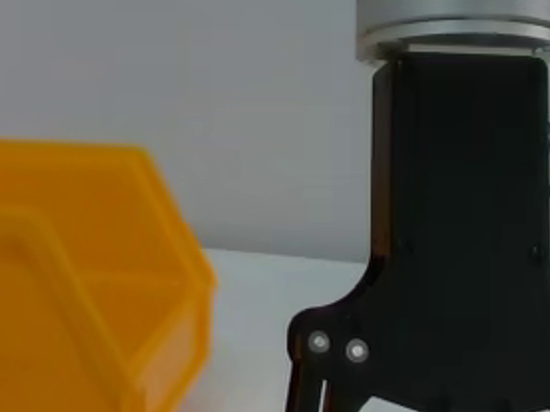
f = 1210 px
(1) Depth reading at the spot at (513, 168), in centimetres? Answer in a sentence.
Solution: That's 27.9 cm.
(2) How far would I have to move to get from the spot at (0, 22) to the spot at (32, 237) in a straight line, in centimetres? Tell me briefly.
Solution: Approximately 49.8 cm.
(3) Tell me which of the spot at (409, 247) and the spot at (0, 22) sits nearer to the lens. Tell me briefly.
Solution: Should be the spot at (409, 247).
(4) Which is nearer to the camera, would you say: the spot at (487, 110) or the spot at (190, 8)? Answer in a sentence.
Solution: I'd say the spot at (487, 110).
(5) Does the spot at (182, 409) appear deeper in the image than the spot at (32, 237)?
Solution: yes
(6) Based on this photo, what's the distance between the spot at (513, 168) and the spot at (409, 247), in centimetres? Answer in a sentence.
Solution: The distance is about 2.9 cm.
